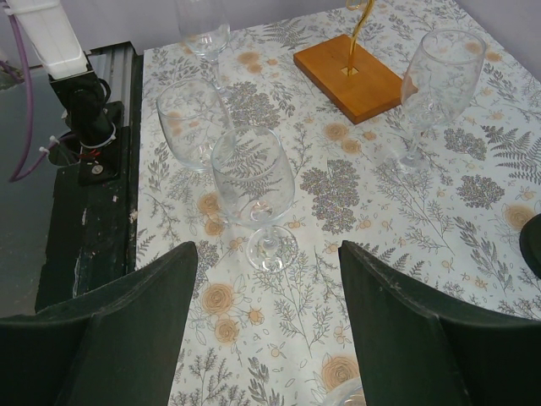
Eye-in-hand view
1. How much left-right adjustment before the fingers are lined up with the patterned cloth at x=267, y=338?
0.1in left.
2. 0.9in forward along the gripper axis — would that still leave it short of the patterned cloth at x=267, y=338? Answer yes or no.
Yes.
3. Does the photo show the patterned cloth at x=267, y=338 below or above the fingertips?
Below.
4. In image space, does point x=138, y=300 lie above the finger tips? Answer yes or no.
No.
